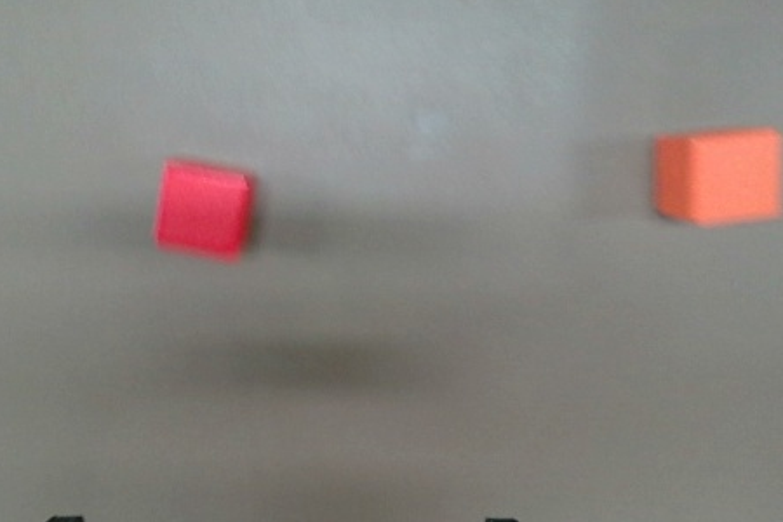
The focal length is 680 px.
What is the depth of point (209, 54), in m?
0.409
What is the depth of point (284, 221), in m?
0.433
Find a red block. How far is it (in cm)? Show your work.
Location: (206, 202)
Opposite edges: (160, 202), (249, 217)
Size in the image = sqrt((249 - 160)^2 + (217 - 202)^2) = 90 px
Actual size: about 5.3 cm
Distance from the camera = focal length * actual size / size in the image = 680 * 5.3 / 90 = 40.0 cm
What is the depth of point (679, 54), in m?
0.409
